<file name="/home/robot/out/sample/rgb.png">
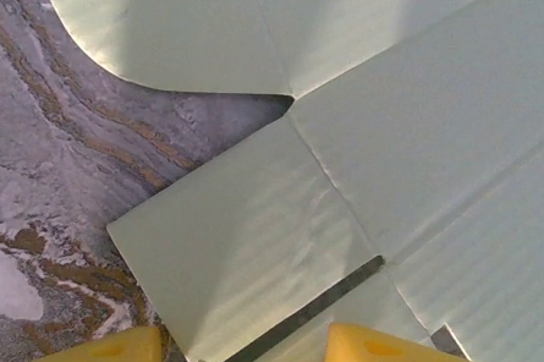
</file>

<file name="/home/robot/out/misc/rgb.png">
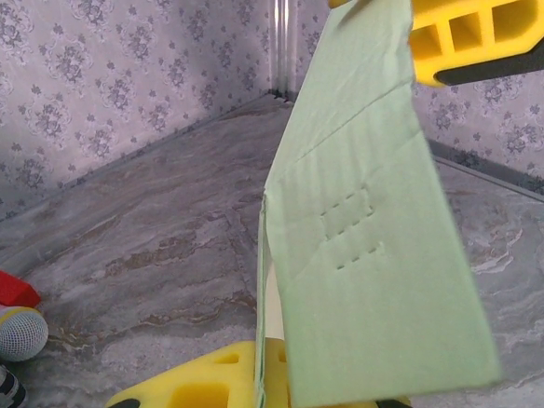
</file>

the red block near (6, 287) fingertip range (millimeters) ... 408
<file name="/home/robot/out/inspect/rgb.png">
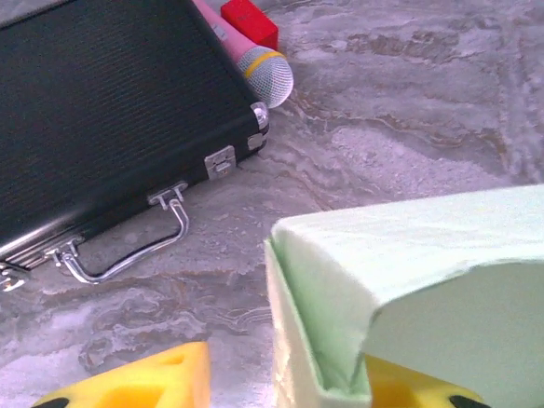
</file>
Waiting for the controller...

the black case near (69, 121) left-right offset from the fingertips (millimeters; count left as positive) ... 147
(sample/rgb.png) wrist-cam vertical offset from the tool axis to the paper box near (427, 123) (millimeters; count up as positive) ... 29
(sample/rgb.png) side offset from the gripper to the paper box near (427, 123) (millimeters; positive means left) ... -48
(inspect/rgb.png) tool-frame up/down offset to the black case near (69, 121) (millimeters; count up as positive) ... 21
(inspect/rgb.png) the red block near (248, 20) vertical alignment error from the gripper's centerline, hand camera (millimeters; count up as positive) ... 99
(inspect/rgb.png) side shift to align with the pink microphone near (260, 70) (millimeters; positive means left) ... -4
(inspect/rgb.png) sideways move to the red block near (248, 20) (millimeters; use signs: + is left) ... 8
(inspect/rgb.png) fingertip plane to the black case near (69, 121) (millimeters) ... 224
